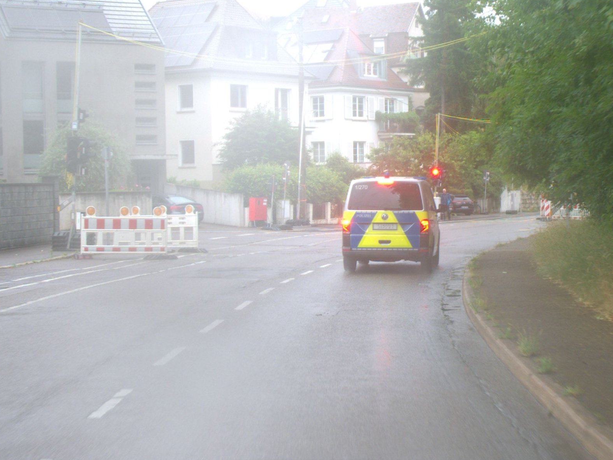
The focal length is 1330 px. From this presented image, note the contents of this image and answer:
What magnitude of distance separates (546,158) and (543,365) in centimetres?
645

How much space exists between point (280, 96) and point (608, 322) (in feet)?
198

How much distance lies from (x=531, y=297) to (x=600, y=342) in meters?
5.58

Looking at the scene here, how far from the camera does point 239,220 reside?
57735 mm

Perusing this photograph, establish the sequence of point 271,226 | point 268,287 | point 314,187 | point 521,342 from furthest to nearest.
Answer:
point 314,187, point 271,226, point 268,287, point 521,342

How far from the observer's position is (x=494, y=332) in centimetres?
1498

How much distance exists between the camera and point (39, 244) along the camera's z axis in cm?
3605

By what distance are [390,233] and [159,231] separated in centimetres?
883

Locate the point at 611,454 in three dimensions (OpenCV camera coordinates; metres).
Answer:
(1.76, 1.29, 7.67)

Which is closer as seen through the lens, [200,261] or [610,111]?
[610,111]

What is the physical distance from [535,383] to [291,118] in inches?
2316

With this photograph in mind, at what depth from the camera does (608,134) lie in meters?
16.7

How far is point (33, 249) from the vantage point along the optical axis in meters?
33.8

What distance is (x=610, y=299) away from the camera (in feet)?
55.6

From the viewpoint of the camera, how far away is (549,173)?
20.3 m

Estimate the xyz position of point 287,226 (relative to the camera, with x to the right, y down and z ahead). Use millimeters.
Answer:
(-782, -148, 54980)

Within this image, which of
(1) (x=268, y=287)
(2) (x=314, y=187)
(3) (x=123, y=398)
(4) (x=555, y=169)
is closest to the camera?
(3) (x=123, y=398)

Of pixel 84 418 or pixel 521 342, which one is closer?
pixel 84 418

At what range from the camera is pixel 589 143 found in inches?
663

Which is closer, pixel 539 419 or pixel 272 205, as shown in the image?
pixel 539 419

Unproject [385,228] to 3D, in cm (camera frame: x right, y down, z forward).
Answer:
(158, -4, 2643)

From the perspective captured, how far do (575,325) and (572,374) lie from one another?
4281 millimetres

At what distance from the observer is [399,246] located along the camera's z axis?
26364 millimetres
